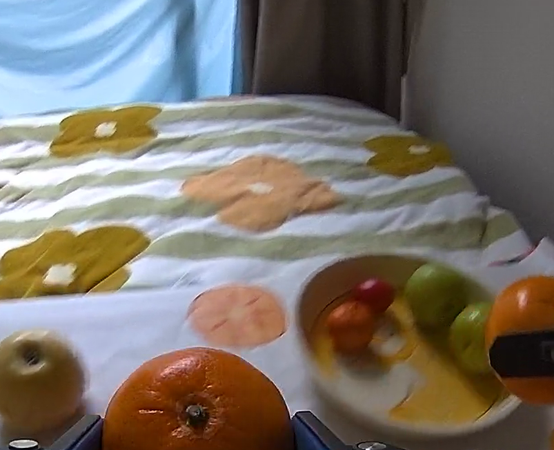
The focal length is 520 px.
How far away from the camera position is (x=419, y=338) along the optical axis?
1.358 ft

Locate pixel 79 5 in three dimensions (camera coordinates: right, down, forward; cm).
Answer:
(-58.1, -71.0, 142.7)

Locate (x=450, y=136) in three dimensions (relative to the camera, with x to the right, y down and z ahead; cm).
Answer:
(49.5, -26.2, 140.0)

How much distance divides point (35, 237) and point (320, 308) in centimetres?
62.2

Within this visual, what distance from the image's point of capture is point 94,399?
13.44 inches

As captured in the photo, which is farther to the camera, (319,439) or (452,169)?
(452,169)

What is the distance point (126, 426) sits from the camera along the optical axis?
4.60 inches

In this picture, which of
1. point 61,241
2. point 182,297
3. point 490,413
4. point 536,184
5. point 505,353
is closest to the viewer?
point 505,353

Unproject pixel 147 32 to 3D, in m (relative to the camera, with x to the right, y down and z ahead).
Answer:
(-0.391, -0.631, 1.538)

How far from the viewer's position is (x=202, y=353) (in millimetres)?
133

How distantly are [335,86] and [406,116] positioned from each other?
24.5 cm

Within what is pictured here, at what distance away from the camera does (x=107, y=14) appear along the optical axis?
1.471m

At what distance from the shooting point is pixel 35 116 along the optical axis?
50.12 inches

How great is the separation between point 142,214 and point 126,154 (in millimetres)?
279

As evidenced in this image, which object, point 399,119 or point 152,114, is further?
point 399,119

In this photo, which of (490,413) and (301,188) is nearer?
(490,413)

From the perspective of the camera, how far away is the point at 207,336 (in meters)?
0.408

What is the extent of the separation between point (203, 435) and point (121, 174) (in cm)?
98.0

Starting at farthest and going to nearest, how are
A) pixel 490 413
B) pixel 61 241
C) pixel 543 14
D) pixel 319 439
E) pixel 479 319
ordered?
pixel 543 14 → pixel 61 241 → pixel 479 319 → pixel 490 413 → pixel 319 439

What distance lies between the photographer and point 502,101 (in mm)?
1165

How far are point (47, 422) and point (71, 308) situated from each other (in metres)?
0.143

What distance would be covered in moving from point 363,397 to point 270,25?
4.355ft

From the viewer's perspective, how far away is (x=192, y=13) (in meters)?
1.557
